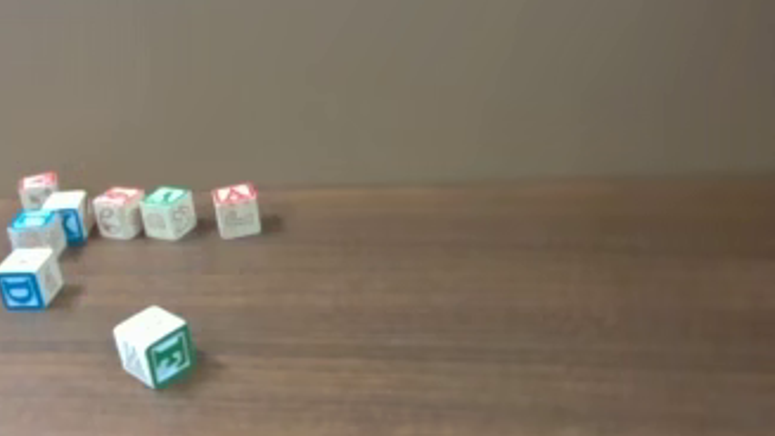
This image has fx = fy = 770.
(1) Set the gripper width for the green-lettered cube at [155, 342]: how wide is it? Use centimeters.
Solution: 4.2 cm, roughly.
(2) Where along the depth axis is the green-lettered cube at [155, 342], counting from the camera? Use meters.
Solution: The depth is 0.411 m.
